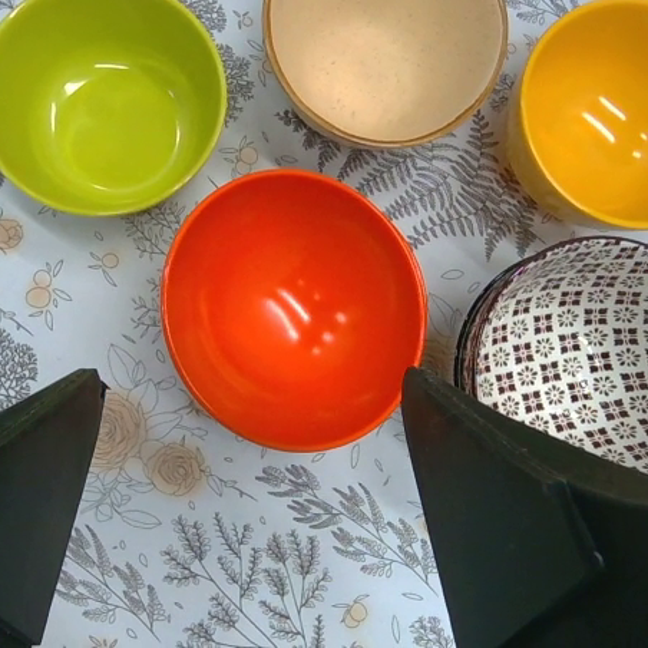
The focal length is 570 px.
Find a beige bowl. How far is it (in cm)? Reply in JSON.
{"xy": [387, 49], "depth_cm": 30.2}
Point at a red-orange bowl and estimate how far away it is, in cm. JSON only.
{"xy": [294, 297], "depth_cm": 25.9}
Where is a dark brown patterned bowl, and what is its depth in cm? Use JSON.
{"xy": [591, 340], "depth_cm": 27.4}
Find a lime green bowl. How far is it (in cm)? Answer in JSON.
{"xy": [101, 82], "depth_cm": 29.5}
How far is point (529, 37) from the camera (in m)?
0.319
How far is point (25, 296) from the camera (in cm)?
29.4
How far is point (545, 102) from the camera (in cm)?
28.6
